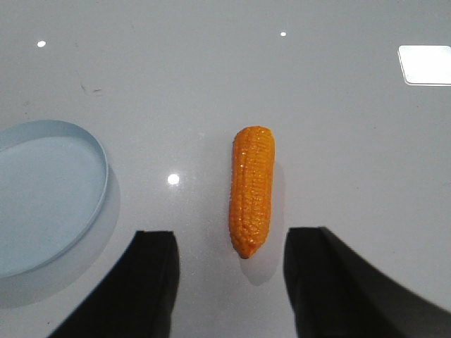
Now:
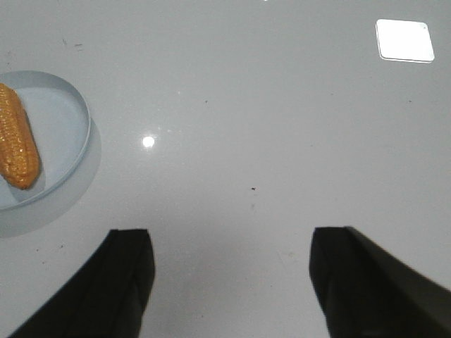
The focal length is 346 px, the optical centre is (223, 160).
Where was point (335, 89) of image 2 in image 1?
[363, 121]
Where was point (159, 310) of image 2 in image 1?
out of view
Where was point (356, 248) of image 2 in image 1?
on the gripper
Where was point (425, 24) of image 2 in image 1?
[449, 47]
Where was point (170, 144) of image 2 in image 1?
[192, 189]
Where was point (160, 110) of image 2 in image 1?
[180, 153]
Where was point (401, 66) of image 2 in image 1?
[431, 92]
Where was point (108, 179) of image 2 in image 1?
[128, 231]
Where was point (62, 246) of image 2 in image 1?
hidden
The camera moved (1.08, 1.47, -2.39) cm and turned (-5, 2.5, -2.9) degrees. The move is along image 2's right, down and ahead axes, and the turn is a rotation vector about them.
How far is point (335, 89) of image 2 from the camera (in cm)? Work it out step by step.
In image 1: (363, 121)
Lens distortion: small
Without the rotation = (363, 121) rotated by (5, -2.5, 2.9) degrees = (350, 98)
Disparity in x = 350 - 335 = 15 px
Pixels from centre = 350 - 223 = 127 px
Depth = (focal length * move right - pixels from centre * move ahead) / disparity = (346 * 1.08 - 127 * (-2.39)) / 15 = (373.68 - (-303.53)) / 15 = 677.21 / 15 = 45.1 cm
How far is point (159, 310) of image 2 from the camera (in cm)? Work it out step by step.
In image 1: out of view, so can't triangulate
Depth ~ 32.8 cm
